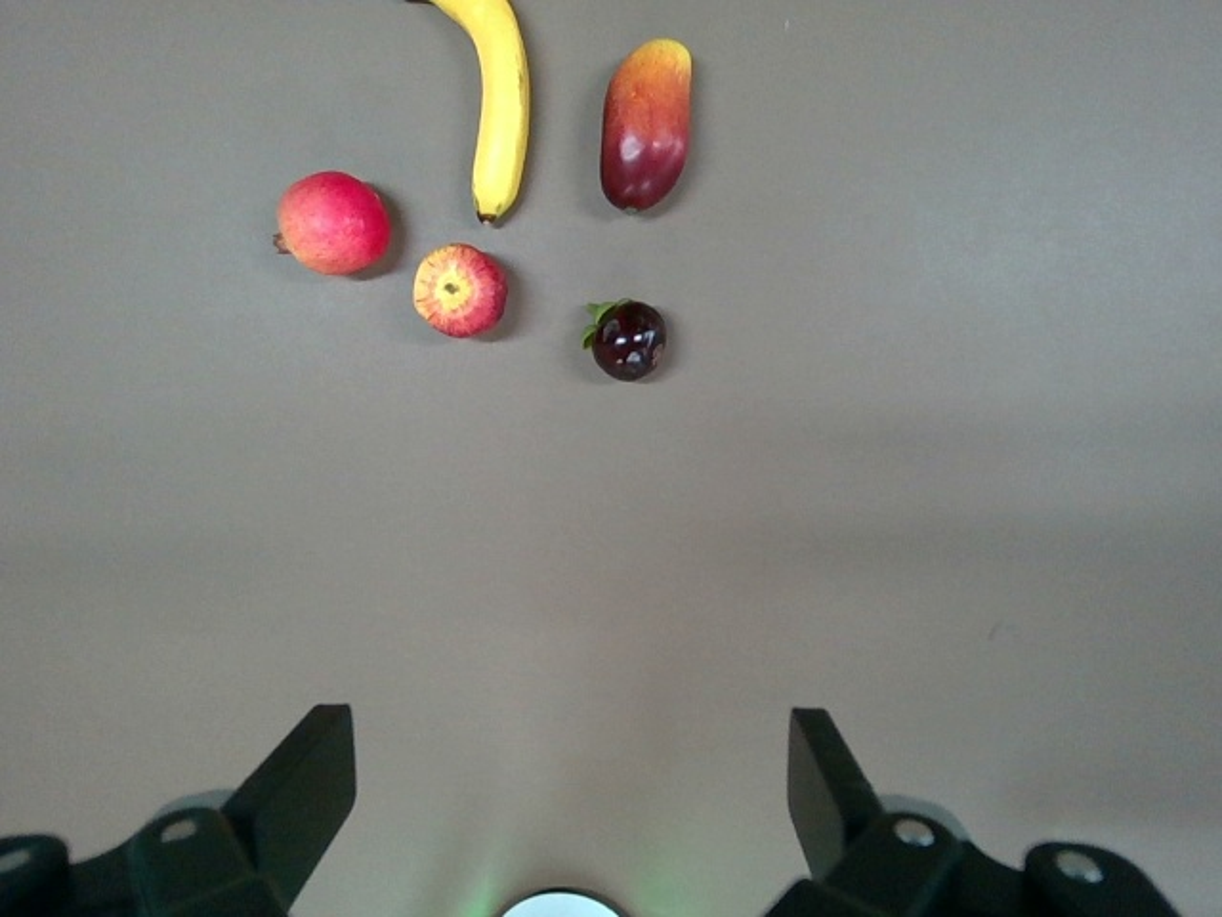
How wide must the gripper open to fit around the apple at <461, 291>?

Roughly 0.067 m.

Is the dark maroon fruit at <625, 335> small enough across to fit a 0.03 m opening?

Nope.

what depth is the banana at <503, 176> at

Estimated at 0.557 m.

